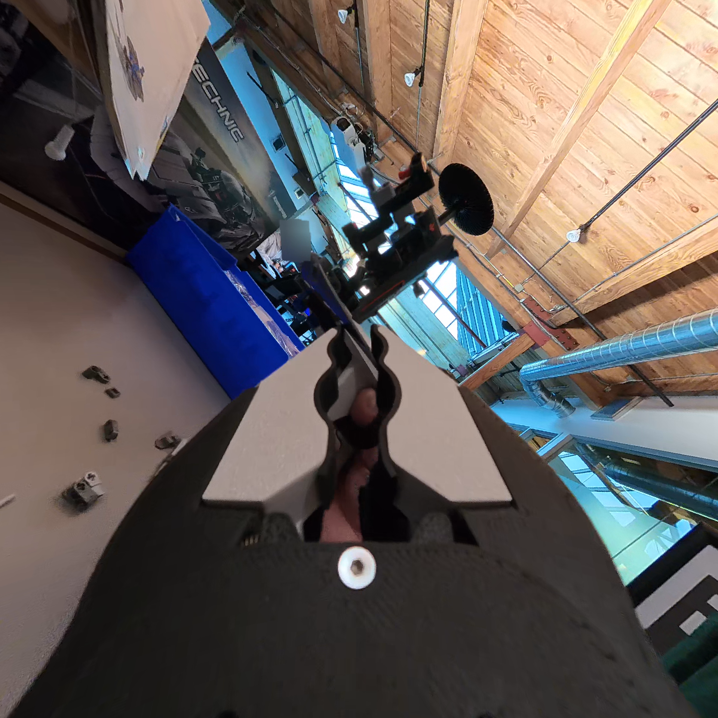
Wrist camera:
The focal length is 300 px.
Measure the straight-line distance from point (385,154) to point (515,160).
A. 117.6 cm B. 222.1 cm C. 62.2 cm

B

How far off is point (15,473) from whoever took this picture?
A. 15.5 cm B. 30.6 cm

A

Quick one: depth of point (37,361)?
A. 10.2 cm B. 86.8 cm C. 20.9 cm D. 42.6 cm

C

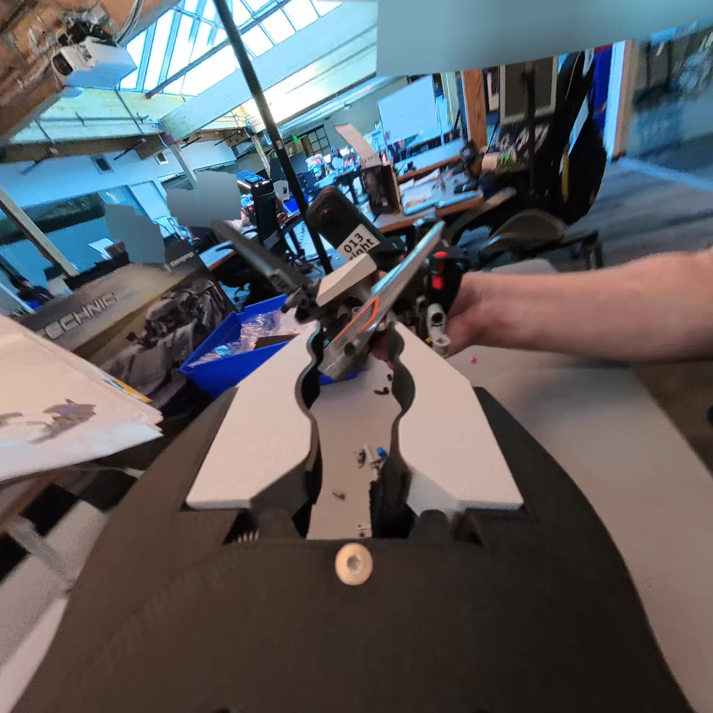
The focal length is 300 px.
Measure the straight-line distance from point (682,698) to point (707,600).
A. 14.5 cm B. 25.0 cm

B

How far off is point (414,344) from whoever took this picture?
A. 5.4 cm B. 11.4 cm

B

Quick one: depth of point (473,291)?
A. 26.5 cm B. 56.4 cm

A

